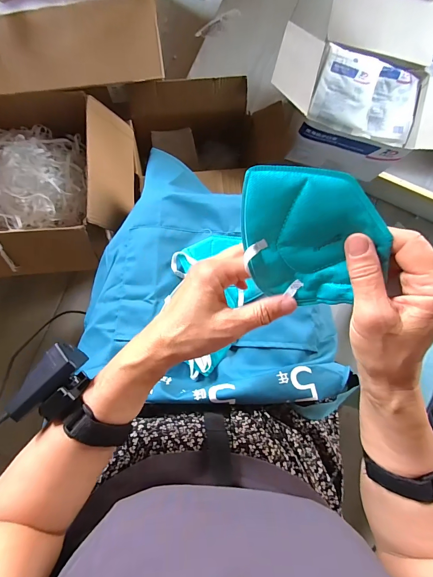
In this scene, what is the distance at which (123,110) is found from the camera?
2.544 ft

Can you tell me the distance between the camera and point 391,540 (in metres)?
0.32

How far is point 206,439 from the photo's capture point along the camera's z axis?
34.6 cm

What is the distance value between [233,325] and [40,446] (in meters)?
0.19

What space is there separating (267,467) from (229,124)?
0.77 metres

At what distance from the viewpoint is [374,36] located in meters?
0.75

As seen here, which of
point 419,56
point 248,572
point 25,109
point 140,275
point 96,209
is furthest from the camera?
point 419,56

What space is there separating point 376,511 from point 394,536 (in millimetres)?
22

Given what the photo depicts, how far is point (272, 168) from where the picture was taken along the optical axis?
230mm

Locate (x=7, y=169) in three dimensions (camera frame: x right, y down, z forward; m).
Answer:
(-0.387, -0.220, 0.577)

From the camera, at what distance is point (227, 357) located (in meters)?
0.43

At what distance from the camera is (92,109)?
24.21 inches

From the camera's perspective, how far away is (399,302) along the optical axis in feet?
0.78

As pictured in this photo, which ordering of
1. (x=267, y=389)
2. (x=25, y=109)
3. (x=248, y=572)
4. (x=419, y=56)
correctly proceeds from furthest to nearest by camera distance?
(x=419, y=56), (x=25, y=109), (x=267, y=389), (x=248, y=572)

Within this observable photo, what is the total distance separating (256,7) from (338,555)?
3.756ft

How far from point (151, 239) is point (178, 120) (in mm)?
513

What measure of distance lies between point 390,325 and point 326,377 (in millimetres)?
210

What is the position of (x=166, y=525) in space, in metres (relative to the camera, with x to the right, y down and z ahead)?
(-0.034, 0.160, 0.213)

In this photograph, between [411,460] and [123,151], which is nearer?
[411,460]

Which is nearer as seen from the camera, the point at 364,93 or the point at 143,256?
the point at 143,256

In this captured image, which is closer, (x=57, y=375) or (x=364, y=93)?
(x=57, y=375)

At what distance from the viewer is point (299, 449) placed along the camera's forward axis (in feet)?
1.28

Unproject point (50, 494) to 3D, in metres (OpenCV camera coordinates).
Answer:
(-0.137, 0.170, 0.259)
